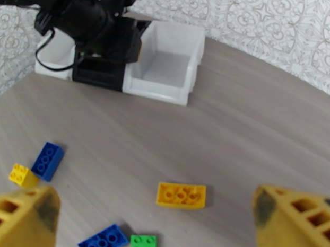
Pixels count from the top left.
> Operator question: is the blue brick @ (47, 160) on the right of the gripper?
No
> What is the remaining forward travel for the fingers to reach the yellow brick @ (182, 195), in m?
0.126 meters
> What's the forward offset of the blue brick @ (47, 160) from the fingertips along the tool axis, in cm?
17.6 centimeters
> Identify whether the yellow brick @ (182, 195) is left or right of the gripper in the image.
Right
